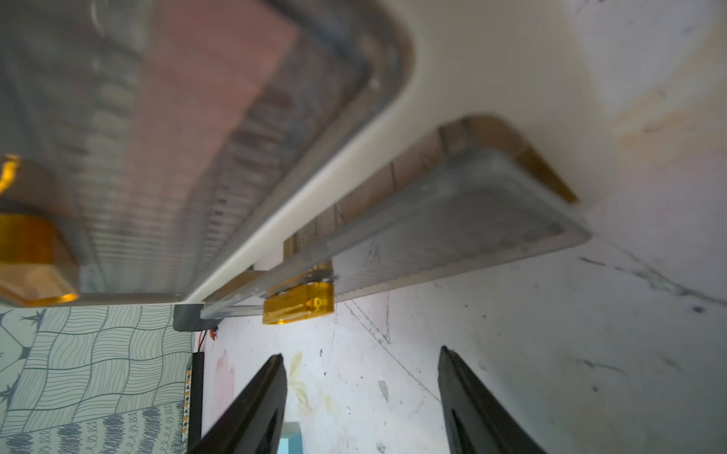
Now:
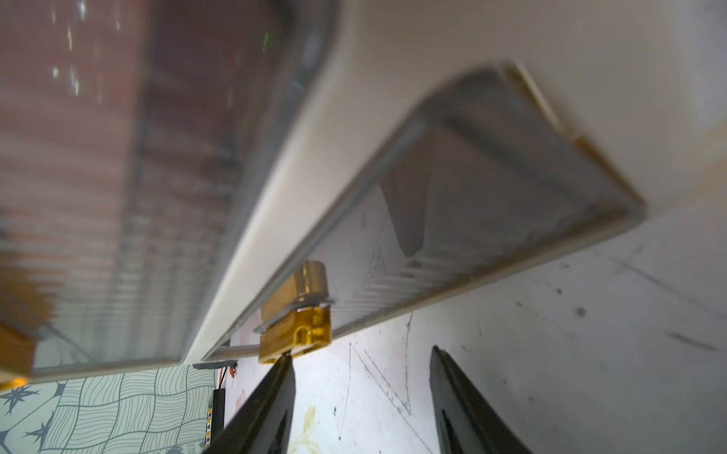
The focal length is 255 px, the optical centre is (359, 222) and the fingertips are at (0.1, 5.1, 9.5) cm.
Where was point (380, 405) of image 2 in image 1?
[363, 340]
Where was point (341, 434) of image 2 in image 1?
[327, 370]
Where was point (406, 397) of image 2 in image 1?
[386, 330]
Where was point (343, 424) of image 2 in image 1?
[329, 361]
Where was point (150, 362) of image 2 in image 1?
[156, 297]
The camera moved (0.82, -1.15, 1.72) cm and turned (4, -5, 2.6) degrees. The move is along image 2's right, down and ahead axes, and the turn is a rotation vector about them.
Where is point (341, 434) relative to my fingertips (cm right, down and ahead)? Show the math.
Match in image 1: (327, 370)
Lens distortion: small
With the camera's turn undone = (327, 370) rotated by (-4, 5, -2.6) degrees = (356, 395)
Disparity in y = 395 - 434 = -39 px
Pixels from centre = 395 - 222 = 173 px
Depth = (focal length * move down - pixels from centre * move ahead) / disparity = (255 * (-1.15) - 173 * 1.72) / (-39) = (-293.25 - 297.56) / (-39) = -590.81 / (-39) = 15.1 cm
Right of the camera: about -1.1 cm
Down from the camera: about 11.8 cm
From the fingertips = (right, down, depth) - fingertips = (-1.1, 11.8, 15.1) - (0.1, 5.1, 9.5) = (-1.2, 6.7, 5.6) cm
Between the fingers? no
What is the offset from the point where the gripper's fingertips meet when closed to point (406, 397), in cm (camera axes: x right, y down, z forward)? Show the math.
Match in image 1: (386, 330)
Lens distortion: small
With the camera's turn undone = (386, 330) rotated by (-4, 5, -2.6) degrees = (416, 351)
Disparity in y = 351 - 397 = -46 px
Pixels from centre = 351 - 222 = 129 px
Depth = (focal length * move down - pixels from centre * move ahead) / disparity = (255 * (-1.15) - 129 * 1.72) / (-46) = (-293.25 - 221.88) / (-46) = -515.13 / (-46) = 11.2 cm
Right of the camera: about 2.1 cm
Down from the camera: about 7.2 cm
From the fingertips = (right, down, depth) - fingertips = (2.1, 7.2, 11.2) - (0.1, 5.1, 9.5) = (2.0, 2.1, 1.7) cm
Between the fingers? no
